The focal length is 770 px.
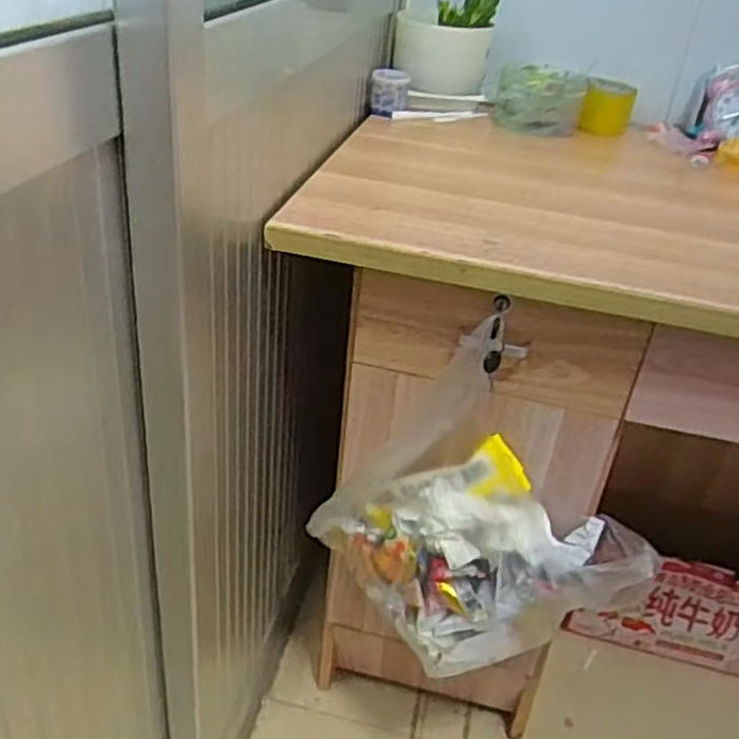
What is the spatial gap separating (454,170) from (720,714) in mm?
923

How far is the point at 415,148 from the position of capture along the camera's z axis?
935mm

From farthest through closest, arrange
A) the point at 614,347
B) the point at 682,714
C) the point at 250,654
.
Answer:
the point at 682,714 → the point at 250,654 → the point at 614,347

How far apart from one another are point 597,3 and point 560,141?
11.46 inches

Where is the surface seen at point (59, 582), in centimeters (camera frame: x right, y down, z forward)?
(-21.2, 14.5, 52.5)

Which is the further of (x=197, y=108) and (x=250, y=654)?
(x=250, y=654)

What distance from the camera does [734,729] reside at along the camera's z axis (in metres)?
1.17

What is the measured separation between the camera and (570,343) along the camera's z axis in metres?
0.70

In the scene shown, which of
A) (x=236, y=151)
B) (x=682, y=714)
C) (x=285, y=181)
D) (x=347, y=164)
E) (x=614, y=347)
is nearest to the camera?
(x=236, y=151)

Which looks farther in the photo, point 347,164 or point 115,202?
point 347,164

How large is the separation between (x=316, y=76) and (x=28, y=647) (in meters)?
0.59

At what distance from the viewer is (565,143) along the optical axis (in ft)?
3.35

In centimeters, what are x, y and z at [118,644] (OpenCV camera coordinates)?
(-21.2, 23.3, 65.2)

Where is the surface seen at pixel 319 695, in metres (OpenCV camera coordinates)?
(-0.073, 0.474, 1.118)

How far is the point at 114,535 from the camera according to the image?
0.60 m

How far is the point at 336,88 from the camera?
889mm

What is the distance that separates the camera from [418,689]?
1.13 m

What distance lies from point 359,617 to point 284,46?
2.290 ft

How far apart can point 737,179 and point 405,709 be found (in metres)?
0.85

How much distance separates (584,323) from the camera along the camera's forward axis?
2.244 ft

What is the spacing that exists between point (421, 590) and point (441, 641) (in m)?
0.06

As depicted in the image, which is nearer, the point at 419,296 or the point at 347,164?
the point at 419,296

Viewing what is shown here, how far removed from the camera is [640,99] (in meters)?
1.12
